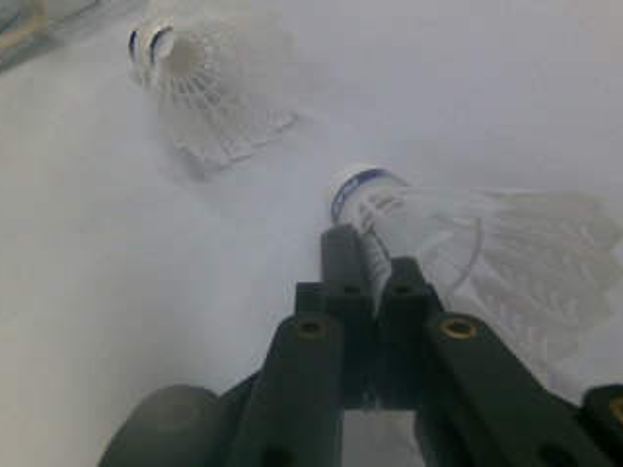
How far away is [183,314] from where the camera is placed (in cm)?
14.8

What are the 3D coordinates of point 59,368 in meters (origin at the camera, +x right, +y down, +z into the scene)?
(-0.085, 0.046, 0.144)

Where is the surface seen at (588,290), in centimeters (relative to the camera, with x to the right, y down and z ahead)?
(7.6, 1.6, 11.4)

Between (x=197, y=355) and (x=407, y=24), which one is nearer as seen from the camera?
(x=197, y=355)

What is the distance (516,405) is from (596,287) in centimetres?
7.9

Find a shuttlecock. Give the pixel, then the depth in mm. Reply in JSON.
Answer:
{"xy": [481, 257], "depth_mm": 129}

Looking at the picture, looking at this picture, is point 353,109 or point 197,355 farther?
point 353,109

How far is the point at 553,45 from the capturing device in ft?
0.657

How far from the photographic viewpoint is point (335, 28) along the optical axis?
234mm

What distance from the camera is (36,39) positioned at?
0.264 m

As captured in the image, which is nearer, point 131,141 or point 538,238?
point 538,238

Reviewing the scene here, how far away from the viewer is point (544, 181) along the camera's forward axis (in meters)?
0.158

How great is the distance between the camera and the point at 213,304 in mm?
148

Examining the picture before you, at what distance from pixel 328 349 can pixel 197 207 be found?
12.1 cm

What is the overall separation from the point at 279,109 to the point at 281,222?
0.066 metres

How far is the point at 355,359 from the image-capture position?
8.0 centimetres

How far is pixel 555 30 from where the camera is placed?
206 millimetres

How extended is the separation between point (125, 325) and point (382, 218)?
0.315ft
